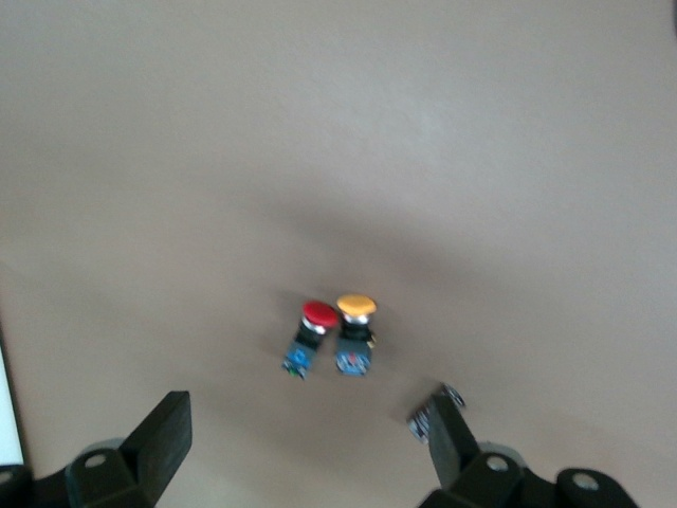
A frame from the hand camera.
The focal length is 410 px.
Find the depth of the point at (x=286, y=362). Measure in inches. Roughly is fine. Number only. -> 17
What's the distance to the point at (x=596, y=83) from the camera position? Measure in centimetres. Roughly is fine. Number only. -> 37
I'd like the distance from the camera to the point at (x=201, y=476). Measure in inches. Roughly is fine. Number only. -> 21
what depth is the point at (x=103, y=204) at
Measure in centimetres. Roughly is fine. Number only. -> 46
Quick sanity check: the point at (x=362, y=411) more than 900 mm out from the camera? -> No.
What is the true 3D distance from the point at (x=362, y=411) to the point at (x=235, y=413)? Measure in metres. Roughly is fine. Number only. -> 0.16
